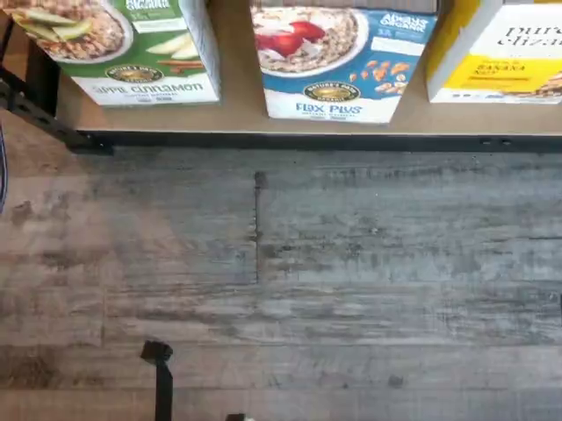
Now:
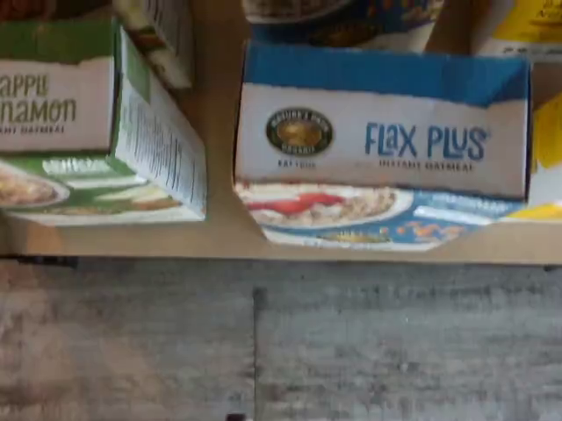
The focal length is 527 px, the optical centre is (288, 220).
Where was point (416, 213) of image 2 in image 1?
[372, 47]
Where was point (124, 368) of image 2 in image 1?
[152, 235]
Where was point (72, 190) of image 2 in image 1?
[135, 36]
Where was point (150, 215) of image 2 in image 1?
[180, 85]
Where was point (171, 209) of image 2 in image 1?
[197, 76]
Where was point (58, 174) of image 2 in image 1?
[133, 10]
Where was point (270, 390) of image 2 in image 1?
[268, 250]
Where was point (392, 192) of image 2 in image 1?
[354, 17]
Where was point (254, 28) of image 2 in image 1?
out of view
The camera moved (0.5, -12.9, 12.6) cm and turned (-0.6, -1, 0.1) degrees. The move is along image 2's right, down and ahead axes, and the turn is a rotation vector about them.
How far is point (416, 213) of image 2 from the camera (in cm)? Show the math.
Match in image 1: (372, 47)
Lens distortion: small
Corrected for the turn = (372, 47) rotated by (0.6, 1, -0.1) degrees = (381, 40)
Shift in y = 40 - 213 = -173 px
Pixels from centre = 40 - 220 = -180 px
Depth = (focal length * move down - pixels from centre * move ahead) / shift = (527 * (-12.9) - (-180) * 12.6) / (-173) = (-6798.3 - (-2268)) / (-173) = -4530.3 / (-173) = 26.2 cm
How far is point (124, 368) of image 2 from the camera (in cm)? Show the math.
Match in image 1: (152, 235)
Lens distortion: small
Corrected for the turn = (152, 235) rotated by (0.6, 1, -0.1) degrees = (162, 230)
Shift in y = 230 - 368 = -138 px
Pixels from centre = 230 - 220 = 10 px
Depth = (focal length * move down - pixels from centre * move ahead) / shift = (527 * (-12.9) - 10 * 12.6) / (-138) = (-6798.3 - 126) / (-138) = -6924.3 / (-138) = 50.2 cm
